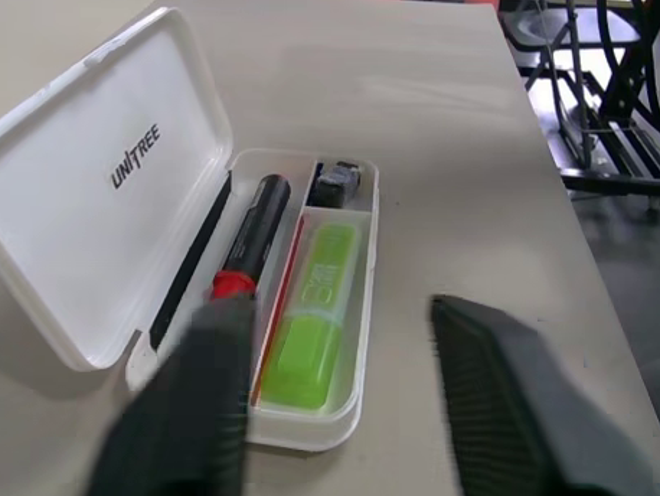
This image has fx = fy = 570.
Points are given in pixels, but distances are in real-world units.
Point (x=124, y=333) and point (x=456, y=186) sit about 22 centimetres from each other.
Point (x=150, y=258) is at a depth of 24 centimetres.
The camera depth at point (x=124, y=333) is 21 centimetres.
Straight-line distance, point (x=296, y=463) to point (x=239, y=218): 14 centimetres.
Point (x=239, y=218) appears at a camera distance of 30 centimetres.
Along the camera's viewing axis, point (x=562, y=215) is 34 centimetres out.
